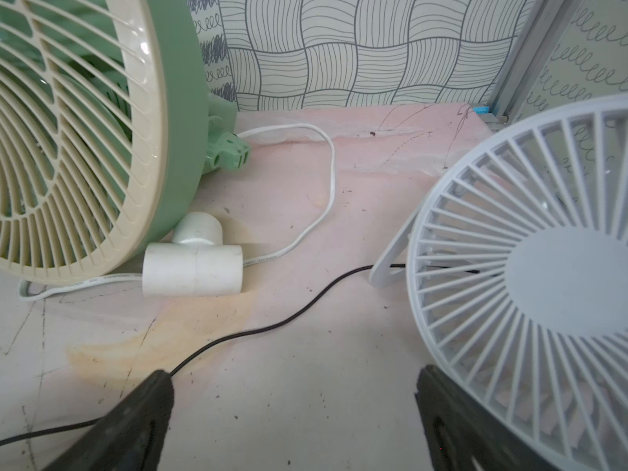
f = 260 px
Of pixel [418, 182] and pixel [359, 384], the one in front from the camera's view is pixel [359, 384].
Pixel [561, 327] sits 12.0 cm from the camera.
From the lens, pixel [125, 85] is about 12.2 cm away.
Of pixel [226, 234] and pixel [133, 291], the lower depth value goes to pixel [133, 291].
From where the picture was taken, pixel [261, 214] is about 26.0 cm away.
